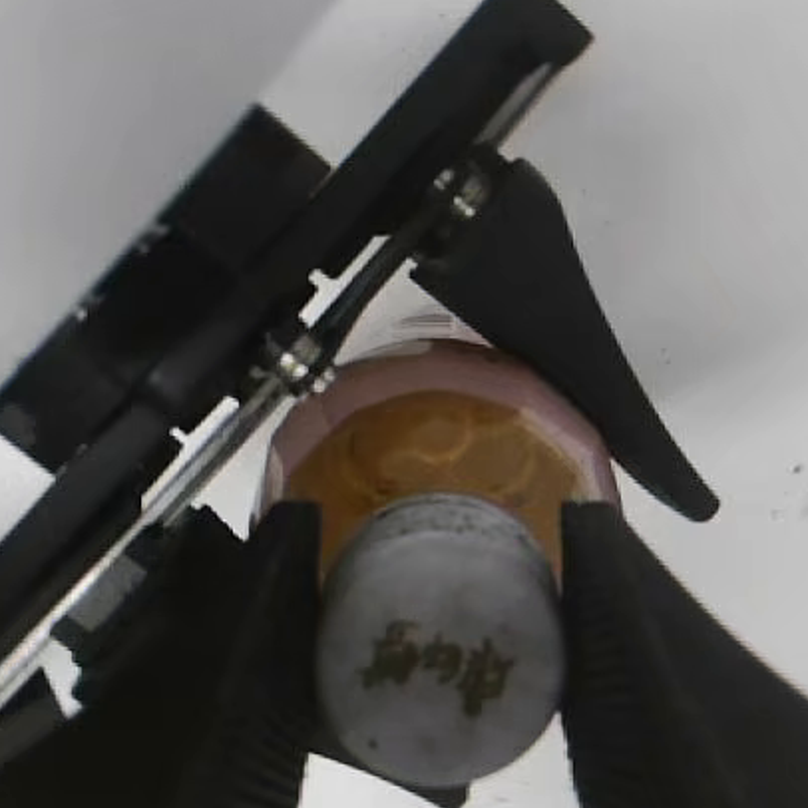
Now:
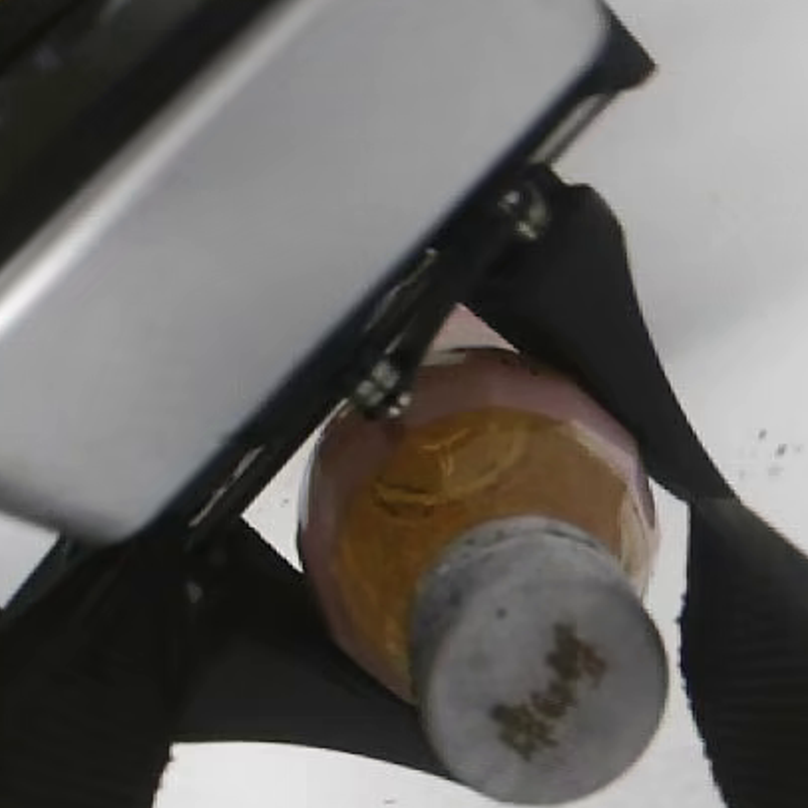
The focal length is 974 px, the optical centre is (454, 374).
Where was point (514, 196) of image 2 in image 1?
[448, 173]
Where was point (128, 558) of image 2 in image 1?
on the gripper
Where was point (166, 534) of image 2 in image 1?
on the gripper
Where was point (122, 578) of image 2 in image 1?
on the gripper
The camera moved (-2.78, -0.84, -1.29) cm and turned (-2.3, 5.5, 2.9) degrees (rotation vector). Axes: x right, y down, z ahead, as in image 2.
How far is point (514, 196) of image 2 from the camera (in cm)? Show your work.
Match in image 1: (448, 173)
Lens distortion: small
With the camera's turn undone = (448, 173) rotated by (2.3, -5.5, -2.9) degrees = (342, 134)
Disparity in x = 342 - 514 = -172 px
Pixels from centre = 342 - 454 = -112 px
Depth = (focal length * move right - pixels from centre * move ahead) / disparity = (974 * (-2.78) - (-112) * (-1.29)) / (-172) = (-2707.72 - 144.48) / (-172) = -2852.2 / (-172) = 16.6 cm
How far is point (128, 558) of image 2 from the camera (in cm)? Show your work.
Match in image 1: it moves with the camera, so can't triangulate
Estimated depth: about 10.1 cm
